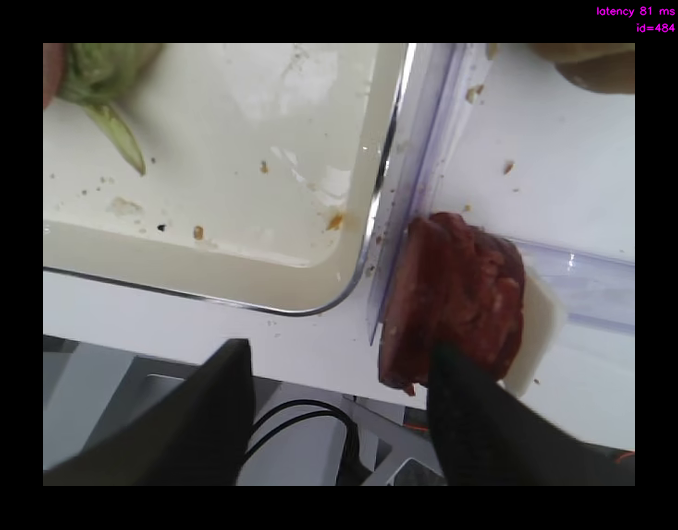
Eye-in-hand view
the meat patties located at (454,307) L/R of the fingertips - Right
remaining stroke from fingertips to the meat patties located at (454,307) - 3 cm
